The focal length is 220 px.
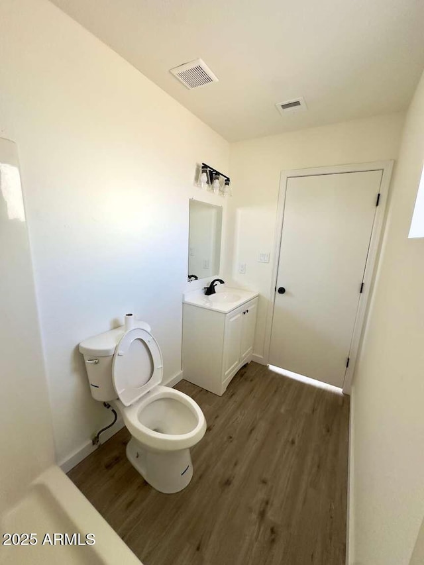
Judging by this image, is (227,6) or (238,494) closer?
(227,6)

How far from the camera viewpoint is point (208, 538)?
43.9 inches

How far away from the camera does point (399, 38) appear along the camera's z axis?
3.69ft

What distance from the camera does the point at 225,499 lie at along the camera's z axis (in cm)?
128

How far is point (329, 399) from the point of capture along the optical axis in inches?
84.0

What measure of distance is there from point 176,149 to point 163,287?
1.14 m

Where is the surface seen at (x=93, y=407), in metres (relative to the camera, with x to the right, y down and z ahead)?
(-0.79, 0.83, 1.49)

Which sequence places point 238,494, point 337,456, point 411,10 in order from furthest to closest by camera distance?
point 337,456, point 238,494, point 411,10

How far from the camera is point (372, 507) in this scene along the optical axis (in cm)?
86

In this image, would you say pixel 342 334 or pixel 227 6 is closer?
pixel 227 6

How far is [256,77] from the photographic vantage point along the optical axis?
1.45 meters

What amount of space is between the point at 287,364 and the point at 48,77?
2.85 m

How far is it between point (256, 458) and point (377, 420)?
2.93ft

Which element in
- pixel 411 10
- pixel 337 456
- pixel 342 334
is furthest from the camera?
pixel 342 334

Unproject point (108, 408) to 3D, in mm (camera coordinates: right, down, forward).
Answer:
(-727, 888, 1588)

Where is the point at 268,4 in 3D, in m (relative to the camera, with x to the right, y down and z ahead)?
(0.25, -1.24, 1.00)

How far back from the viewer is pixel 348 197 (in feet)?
6.51

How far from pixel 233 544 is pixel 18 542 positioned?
1012 mm

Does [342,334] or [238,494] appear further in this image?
[342,334]

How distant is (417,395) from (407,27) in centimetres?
162

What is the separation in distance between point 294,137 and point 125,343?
7.60ft

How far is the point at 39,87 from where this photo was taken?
1048mm

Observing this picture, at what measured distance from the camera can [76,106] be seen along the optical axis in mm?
1186
